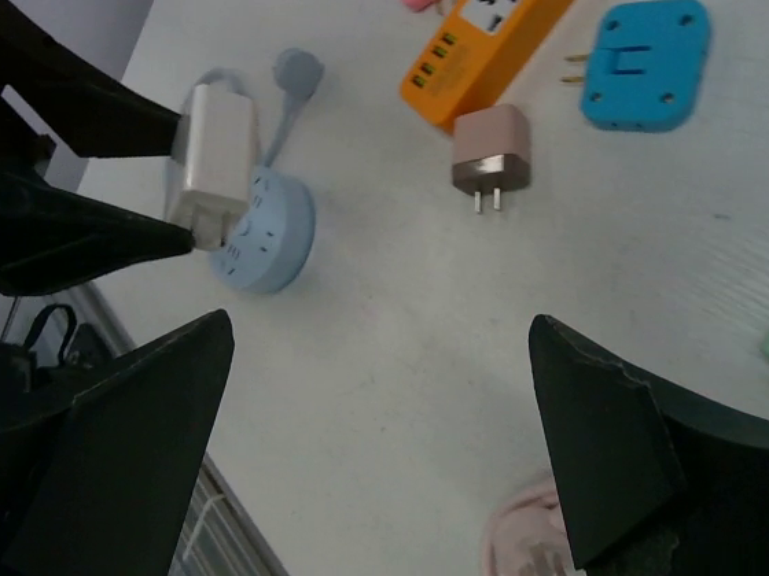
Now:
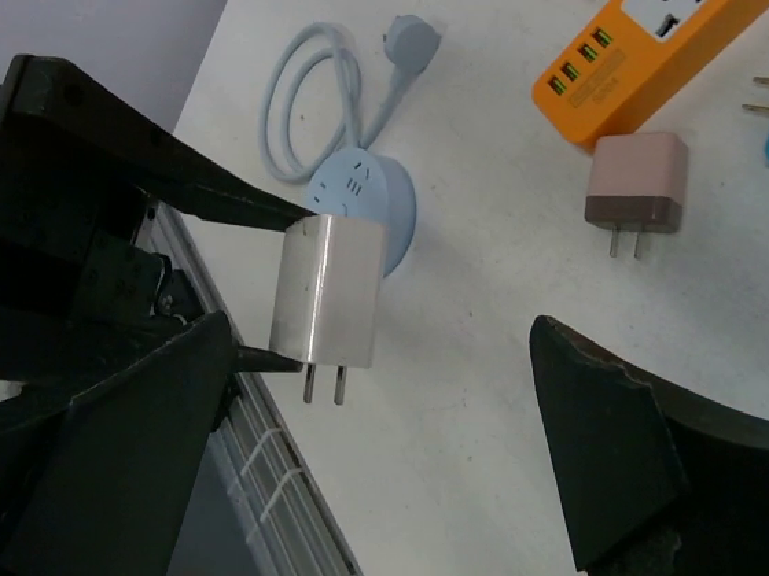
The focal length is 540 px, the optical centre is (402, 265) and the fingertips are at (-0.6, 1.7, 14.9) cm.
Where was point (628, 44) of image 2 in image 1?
[468, 40]
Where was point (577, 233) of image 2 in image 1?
[451, 205]
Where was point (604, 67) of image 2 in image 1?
[453, 61]
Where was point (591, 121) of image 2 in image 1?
[447, 104]
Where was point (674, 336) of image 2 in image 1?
[537, 274]
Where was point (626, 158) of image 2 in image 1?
[479, 128]
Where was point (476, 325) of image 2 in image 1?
[376, 306]
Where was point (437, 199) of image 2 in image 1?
[332, 203]
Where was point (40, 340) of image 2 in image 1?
out of view
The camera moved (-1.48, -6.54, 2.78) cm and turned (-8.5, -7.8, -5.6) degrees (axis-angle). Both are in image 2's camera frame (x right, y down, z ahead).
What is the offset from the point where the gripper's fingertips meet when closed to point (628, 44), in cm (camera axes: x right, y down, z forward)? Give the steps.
Same point in image 1: (468, 40)
Lens distortion: small
Corrected for the turn = (468, 40) rotated by (8.5, 7.8, 5.6) degrees = (581, -57)
Shift in y = -57 - 44 = -101 px
Pixels from centre = -57 - 265 = -322 px
Depth = (focal length * move down - pixels from centre * move ahead) / shift = (540 * (-6.54) - (-322) * 2.78) / (-101) = (-3531.6 - (-895.16)) / (-101) = -2636.44 / (-101) = 26.1 cm
Right of the camera = (x - centre x) * depth / focal length = (628 - 402) * 26.1 / 540 = 10.9 cm
Down from the camera = (y - centre y) * depth / focal length = (44 - 265) * 26.1 / 540 = -10.7 cm
Offset = (right, down, depth) - fingertips = (10.9, -10.7, 26.1) - (-0.6, 1.7, 14.9) = (11.5, -12.4, 11.2) cm
If I closed now, would that point be between the fingertips? no
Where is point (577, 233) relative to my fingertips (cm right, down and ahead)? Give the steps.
Same point in image 1: (451, 205)
Lens distortion: small
Corrected for the turn = (451, 205) rotated by (8.5, 7.8, 5.6) degrees = (539, 129)
Shift in y = 129 - 233 = -104 px
Pixels from centre = 129 - 265 = -136 px
Depth = (focal length * move down - pixels from centre * move ahead) / shift = (540 * (-6.54) - (-136) * 2.78) / (-104) = (-3531.6 - (-378.08)) / (-104) = -3153.52 / (-104) = 30.3 cm
Right of the camera = (x - centre x) * depth / focal length = (577 - 402) * 30.3 / 540 = 9.8 cm
Down from the camera = (y - centre y) * depth / focal length = (233 - 265) * 30.3 / 540 = -1.8 cm
Offset = (right, down, depth) - fingertips = (9.8, -1.8, 30.3) - (-0.6, 1.7, 14.9) = (10.4, -3.5, 15.4) cm
If I closed now, would that point be between the fingertips? no
